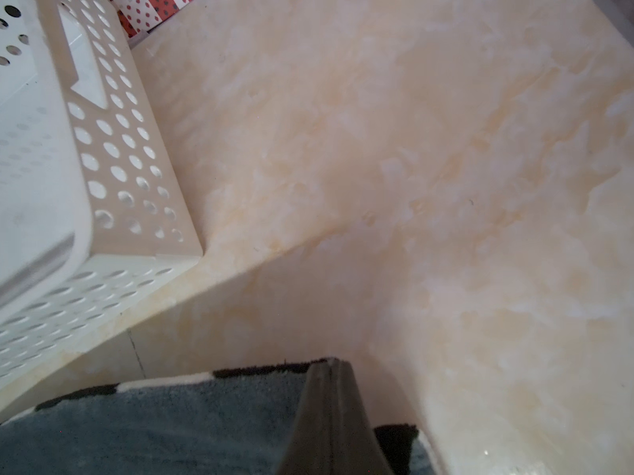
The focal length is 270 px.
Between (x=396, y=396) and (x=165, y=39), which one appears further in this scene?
(x=165, y=39)

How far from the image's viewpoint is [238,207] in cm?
18.2

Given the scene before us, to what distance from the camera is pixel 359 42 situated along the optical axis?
0.173m

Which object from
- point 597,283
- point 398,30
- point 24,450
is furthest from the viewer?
point 24,450

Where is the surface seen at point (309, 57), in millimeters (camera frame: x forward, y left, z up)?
(182, 5, 115)

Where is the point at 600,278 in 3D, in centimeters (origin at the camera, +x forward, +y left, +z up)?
(12.4, -13.7, -1.9)

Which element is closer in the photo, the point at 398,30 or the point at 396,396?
the point at 396,396

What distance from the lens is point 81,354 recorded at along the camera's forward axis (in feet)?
0.667

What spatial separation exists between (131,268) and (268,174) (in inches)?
3.60

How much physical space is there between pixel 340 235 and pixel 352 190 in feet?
0.087

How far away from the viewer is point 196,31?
212mm

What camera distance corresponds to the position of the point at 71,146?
4.45 inches

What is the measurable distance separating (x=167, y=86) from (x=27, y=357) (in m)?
0.203

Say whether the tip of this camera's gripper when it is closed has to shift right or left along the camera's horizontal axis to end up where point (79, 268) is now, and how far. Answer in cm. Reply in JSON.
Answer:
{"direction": "left", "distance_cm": 9.9}

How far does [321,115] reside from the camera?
0.174 meters

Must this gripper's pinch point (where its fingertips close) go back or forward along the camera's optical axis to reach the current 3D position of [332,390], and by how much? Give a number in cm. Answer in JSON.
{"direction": "back", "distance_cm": 1.7}

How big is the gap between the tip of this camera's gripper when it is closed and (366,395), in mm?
65

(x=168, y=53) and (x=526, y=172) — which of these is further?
(x=168, y=53)

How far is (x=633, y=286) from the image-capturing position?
0.121m

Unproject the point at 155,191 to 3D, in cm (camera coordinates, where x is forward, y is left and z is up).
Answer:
(15.7, 9.3, 2.5)

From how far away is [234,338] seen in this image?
0.171m

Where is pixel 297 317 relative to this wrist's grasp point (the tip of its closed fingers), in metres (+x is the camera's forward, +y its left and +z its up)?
(0.066, 0.015, 0.005)

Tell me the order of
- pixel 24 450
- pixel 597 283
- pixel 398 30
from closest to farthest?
1. pixel 597 283
2. pixel 398 30
3. pixel 24 450

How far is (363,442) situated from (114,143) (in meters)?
0.164

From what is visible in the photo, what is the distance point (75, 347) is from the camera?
205mm

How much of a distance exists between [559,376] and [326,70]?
0.676 ft

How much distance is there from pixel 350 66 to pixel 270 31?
0.227 feet
